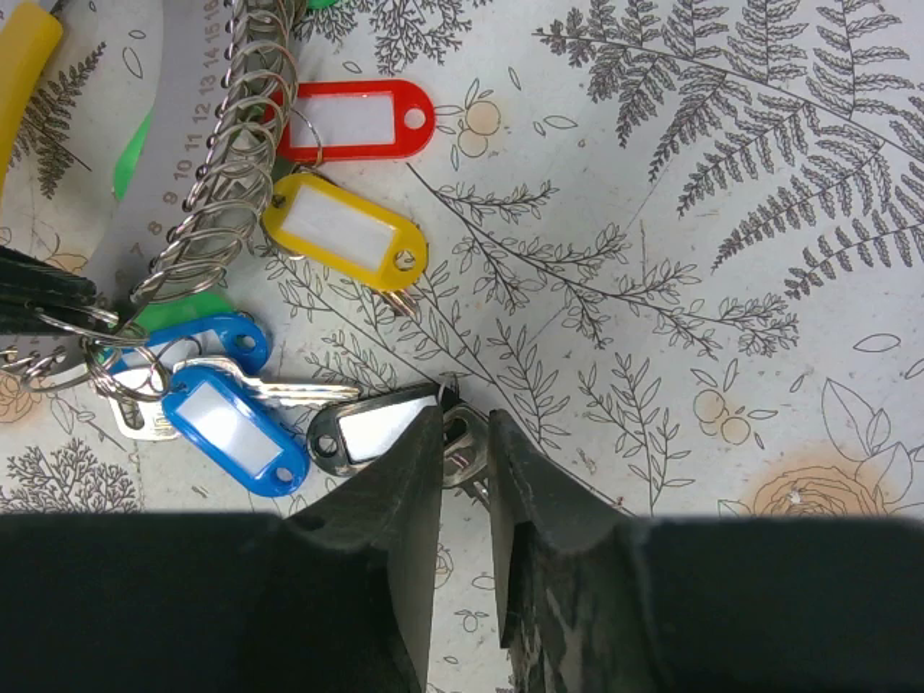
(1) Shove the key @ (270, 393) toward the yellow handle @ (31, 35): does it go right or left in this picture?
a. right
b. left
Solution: b
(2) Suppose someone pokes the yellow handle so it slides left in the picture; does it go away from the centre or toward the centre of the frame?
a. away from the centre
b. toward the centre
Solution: a
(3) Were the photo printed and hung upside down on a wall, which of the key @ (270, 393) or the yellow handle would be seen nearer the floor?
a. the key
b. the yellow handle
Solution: b
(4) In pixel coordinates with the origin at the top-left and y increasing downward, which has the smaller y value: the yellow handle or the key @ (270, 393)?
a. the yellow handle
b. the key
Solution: a
